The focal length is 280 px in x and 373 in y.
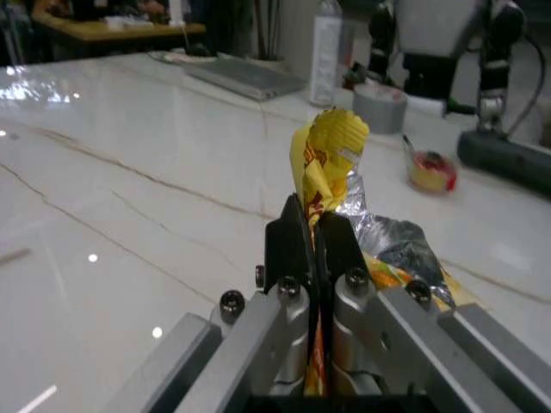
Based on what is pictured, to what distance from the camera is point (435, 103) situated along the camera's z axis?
657 millimetres

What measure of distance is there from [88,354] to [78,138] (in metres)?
0.332

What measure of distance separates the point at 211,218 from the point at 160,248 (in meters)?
0.055

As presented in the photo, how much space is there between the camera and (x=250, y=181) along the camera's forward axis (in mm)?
342

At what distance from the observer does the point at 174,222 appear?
0.913ft

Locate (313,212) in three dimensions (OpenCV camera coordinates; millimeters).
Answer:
(21, 2, 139)

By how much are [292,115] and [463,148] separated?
0.922 feet

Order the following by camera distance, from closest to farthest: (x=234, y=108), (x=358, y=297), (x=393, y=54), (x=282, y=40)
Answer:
1. (x=358, y=297)
2. (x=234, y=108)
3. (x=393, y=54)
4. (x=282, y=40)

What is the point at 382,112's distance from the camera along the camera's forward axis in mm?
477

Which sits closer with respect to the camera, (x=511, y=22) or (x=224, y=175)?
(x=224, y=175)

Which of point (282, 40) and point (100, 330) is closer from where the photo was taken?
point (100, 330)

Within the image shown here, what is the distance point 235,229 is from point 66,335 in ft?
0.473

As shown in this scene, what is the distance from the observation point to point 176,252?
247 mm

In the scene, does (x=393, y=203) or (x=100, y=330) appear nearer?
(x=100, y=330)

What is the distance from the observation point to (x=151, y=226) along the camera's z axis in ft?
0.893

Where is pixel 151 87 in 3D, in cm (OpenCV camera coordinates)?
(-27.6, -20.6, 63.4)

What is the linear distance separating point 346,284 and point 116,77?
0.777 meters

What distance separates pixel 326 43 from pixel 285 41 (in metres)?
2.366

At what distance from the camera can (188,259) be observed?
9.52 inches

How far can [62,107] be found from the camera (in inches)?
20.17

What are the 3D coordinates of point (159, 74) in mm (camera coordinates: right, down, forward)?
(-298, -263, 733)

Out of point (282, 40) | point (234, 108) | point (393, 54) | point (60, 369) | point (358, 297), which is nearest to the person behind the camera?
point (358, 297)

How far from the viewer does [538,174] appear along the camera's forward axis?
0.354 metres
